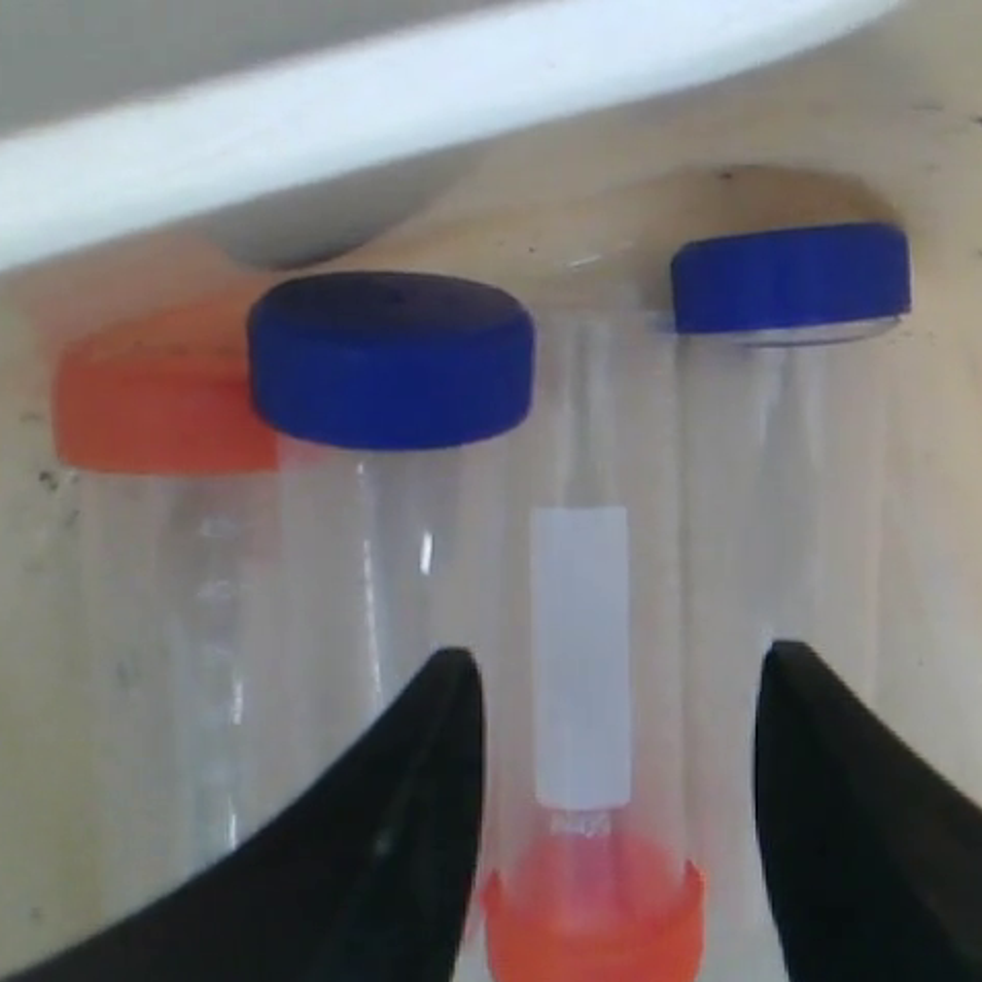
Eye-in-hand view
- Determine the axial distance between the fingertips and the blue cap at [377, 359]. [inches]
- 0.3in
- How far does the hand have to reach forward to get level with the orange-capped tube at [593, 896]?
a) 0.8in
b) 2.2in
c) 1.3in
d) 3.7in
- a) 0.8in
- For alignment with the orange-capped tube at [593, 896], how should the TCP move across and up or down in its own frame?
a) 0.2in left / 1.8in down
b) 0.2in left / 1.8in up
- a) 0.2in left / 1.8in down
